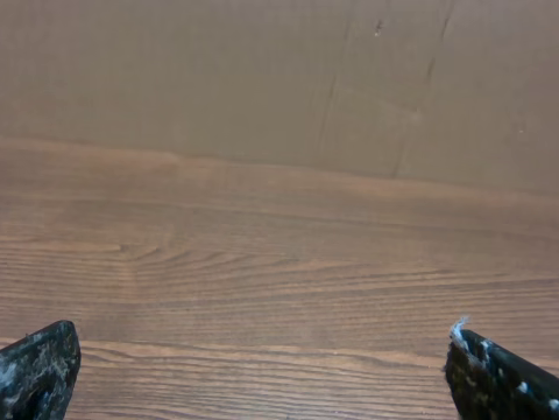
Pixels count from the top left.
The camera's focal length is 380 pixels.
1. Kindly provide the distance between the brown cardboard wall at (280, 81) and the point at (276, 352).
(A) 128 mm
(B) 409 mm
(C) 71 mm
(D) 229 mm
B
2. Please report the distance between the lens and the brown cardboard wall at (280, 81).
(A) 1174 mm
(B) 2418 mm
(C) 570 mm
(D) 4978 mm
C
3. In this picture, how far from the camera is the point at (61, 155)?
(A) 531 mm
(B) 261 mm
A
4. What's the 3D distance the point at (61, 155) to the point at (400, 375)?
(A) 513 mm
(B) 1019 mm
(C) 723 mm
(D) 364 mm
A
5. How far from the camera would you say the point at (429, 401) is?
(A) 163 mm
(B) 286 mm
B
